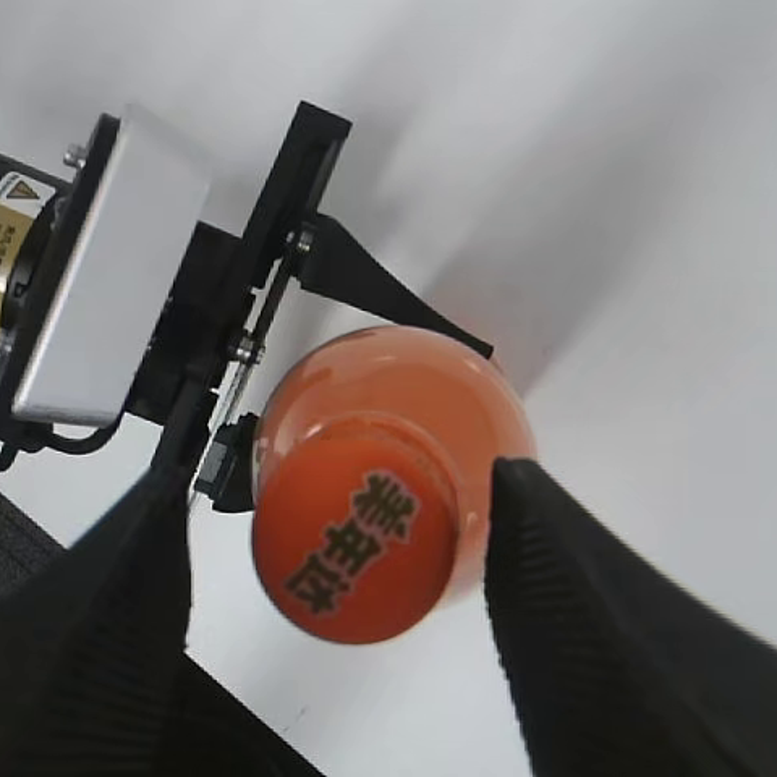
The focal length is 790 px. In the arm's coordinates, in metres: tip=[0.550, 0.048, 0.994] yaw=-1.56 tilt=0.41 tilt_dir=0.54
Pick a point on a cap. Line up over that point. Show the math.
Cap: pixel (353, 543)
Spot straight below the gripper: (340, 525)
Gap right in the image ≈ 0.004 m
Gap up in the image ≈ 0.002 m
Image right, in the arm's axes = (cos(yaw), sin(yaw)) = (cos(-1.56), sin(-1.56)) = (0.011, -1.000)
Image up, in the arm's axes = (-sin(yaw), cos(yaw)) = (1.000, 0.011)
Move = gap right · image right + gap up · image up = 0.004 · (0.011, -1.000) + 0.002 · (1.000, 0.011) = (0.002, -0.004) m
New position = tip + move = (0.550, 0.048) + (0.002, -0.004) = (0.552, 0.044) m
Distance to move = √(0.002² + (-0.004)²) = 0.004 m
Already lined up (within 0.02 m)? 0.004 < 0.02, so yes
